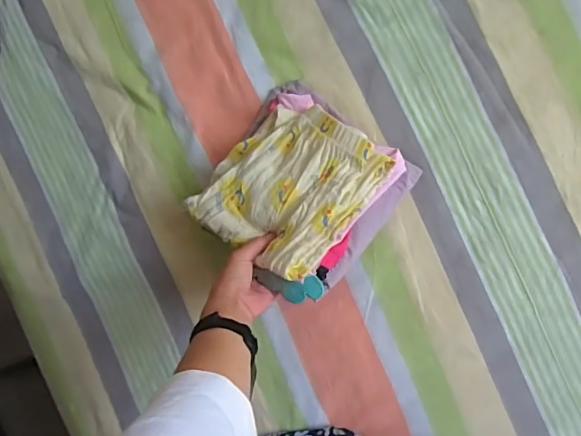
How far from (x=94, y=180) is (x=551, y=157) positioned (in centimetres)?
69.7

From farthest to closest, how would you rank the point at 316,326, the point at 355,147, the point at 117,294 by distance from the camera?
the point at 117,294 → the point at 316,326 → the point at 355,147

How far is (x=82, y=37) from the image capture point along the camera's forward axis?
0.81 m

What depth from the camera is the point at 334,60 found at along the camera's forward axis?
713 mm

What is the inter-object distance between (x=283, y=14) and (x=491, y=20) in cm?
30.2

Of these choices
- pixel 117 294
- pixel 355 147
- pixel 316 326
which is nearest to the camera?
pixel 355 147

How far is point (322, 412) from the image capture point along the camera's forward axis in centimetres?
72.1

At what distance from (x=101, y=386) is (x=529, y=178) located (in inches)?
28.52

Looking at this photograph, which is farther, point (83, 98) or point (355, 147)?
point (83, 98)

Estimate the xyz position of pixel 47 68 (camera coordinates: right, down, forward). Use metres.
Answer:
(-0.394, -0.243, 0.829)

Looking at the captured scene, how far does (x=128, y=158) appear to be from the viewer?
0.80m

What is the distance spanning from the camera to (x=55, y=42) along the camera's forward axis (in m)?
0.83

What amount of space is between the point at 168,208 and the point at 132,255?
97 millimetres

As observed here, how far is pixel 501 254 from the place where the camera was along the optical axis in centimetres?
65.1

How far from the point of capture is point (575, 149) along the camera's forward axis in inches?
24.61

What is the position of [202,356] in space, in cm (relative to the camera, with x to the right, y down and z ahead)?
(-8.8, 14.1, 49.3)

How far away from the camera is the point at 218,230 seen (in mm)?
647

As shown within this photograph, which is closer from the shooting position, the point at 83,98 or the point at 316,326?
the point at 316,326

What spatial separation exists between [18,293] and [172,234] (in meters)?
0.31

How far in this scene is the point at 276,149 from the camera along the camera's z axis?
66.5 centimetres

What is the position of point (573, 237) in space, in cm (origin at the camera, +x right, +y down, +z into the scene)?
(38.8, 2.7, 62.5)

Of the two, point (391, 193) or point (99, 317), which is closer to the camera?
point (391, 193)

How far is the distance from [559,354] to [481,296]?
0.432 ft
